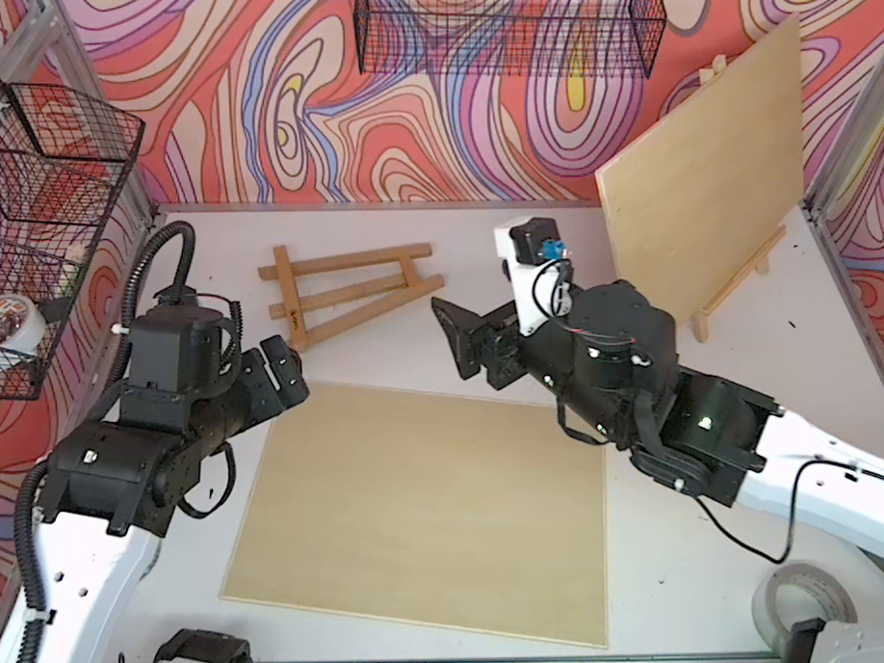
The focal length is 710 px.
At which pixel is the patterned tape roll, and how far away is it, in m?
(16, 321), 0.728 m
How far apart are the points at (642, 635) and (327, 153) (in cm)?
83.8
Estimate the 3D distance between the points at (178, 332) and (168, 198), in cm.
82.5
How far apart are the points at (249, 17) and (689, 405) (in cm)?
81.1
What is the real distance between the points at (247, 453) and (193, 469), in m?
0.44
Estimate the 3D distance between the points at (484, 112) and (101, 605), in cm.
87.9
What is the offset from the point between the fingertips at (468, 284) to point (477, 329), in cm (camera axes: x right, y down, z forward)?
0.5, 3.5, -9.2
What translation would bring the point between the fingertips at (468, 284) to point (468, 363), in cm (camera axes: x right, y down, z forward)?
-0.2, 6.5, -7.6
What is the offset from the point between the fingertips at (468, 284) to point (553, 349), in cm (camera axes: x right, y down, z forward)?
6.5, 5.0, -10.4
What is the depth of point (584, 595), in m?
0.82
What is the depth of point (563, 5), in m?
0.99
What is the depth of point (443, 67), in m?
1.07
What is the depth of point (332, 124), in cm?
114.4
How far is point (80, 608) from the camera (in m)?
0.42
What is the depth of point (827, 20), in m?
1.01
